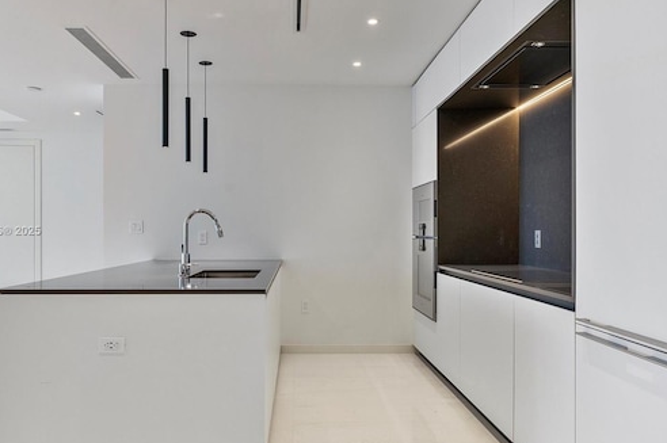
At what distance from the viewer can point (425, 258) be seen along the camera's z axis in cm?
444

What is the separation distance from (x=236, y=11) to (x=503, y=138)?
6.83 ft

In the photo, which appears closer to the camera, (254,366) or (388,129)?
(254,366)

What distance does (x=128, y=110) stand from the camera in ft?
15.8

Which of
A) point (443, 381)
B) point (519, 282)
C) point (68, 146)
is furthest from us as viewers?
point (68, 146)

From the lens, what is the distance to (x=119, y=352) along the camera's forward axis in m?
2.26

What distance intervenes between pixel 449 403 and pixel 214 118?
3121 millimetres

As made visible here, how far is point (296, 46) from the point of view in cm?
386

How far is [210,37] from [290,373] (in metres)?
2.55

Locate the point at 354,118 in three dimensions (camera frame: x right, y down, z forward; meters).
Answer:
(0.19, -0.95, 4.99)

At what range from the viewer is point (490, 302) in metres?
2.95

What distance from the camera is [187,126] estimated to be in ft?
11.2

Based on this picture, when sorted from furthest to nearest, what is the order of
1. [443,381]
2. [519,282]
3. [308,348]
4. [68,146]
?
[68,146] > [308,348] > [443,381] > [519,282]

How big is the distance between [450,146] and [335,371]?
77.0 inches

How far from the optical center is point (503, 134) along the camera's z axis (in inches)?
157

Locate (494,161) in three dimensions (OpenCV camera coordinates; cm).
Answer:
(117, -43, 401)

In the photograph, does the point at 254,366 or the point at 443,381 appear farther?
the point at 443,381

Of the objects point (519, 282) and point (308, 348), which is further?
point (308, 348)

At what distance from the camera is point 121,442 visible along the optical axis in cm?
225

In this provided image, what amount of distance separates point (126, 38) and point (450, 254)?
2762 mm

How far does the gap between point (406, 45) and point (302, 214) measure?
177 centimetres

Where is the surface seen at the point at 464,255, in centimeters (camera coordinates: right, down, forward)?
(97, 25, 405)

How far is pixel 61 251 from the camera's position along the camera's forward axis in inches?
265
